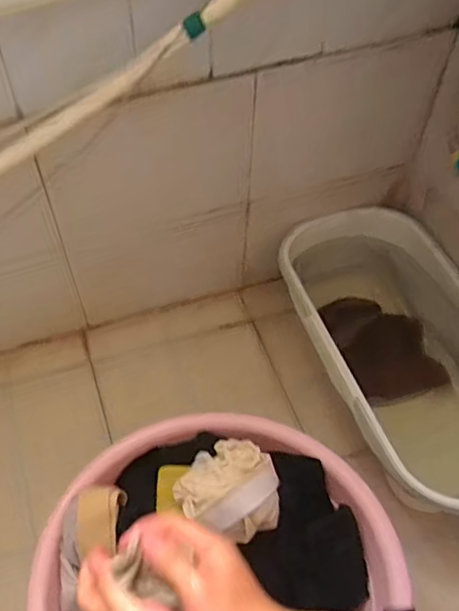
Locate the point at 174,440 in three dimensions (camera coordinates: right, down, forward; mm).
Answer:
(-72, 179, 685)

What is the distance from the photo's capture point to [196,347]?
3.181 feet

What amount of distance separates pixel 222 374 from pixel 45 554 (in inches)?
17.28

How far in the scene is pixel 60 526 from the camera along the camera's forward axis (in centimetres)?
59.2

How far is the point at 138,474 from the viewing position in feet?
2.14

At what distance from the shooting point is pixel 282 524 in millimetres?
600

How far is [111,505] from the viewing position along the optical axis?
1.905 ft

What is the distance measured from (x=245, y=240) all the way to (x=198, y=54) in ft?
1.05

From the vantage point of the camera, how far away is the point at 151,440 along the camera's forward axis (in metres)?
0.68

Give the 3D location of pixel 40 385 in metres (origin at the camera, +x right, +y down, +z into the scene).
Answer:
(-0.327, 0.145, 0.912)

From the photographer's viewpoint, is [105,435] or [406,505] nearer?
[406,505]

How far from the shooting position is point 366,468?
82.2cm

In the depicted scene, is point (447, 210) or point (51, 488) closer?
point (51, 488)

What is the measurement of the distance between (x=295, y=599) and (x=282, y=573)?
31 mm

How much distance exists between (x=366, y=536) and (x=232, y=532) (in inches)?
6.62

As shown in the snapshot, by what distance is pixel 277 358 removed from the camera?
3.166ft

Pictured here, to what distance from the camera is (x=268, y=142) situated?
0.86 m

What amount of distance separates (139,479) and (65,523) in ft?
0.34

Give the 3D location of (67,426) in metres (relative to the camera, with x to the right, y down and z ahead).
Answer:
(-0.270, 0.206, 0.868)

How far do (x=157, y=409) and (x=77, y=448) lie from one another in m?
0.14
